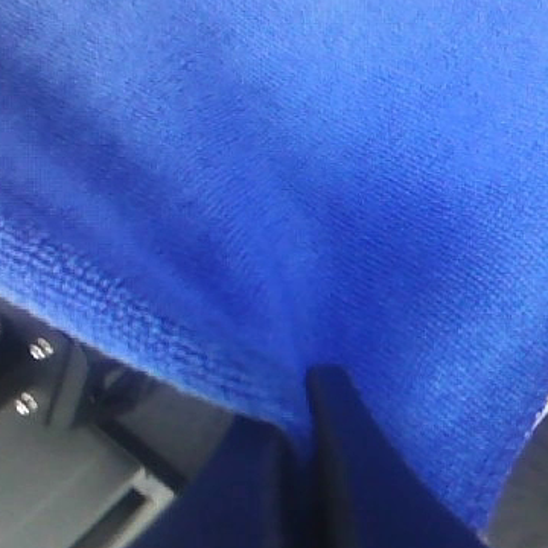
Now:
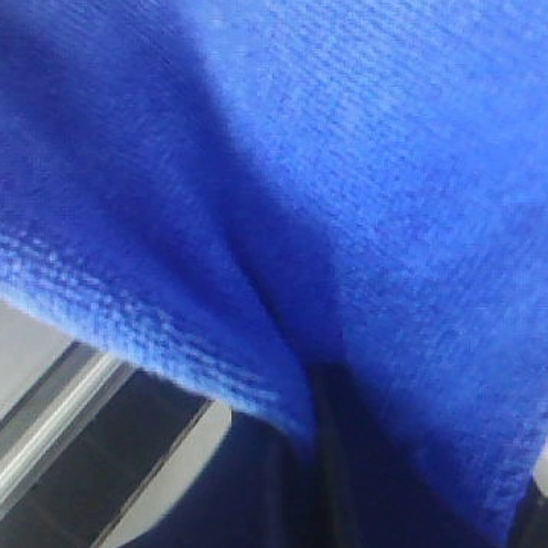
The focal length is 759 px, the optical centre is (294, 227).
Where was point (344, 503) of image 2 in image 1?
on the gripper
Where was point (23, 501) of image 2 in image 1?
out of view
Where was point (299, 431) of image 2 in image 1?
on the gripper
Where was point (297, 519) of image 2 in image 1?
on the gripper
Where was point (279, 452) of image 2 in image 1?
on the gripper
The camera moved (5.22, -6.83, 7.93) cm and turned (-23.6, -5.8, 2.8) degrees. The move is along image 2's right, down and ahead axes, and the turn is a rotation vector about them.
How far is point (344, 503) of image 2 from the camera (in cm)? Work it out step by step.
Same point in image 1: it moves with the camera, so can't triangulate
Depth ≈ 8.0 cm
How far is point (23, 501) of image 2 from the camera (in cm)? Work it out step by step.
Same point in image 1: out of view, so can't triangulate
Depth ≈ 33.5 cm
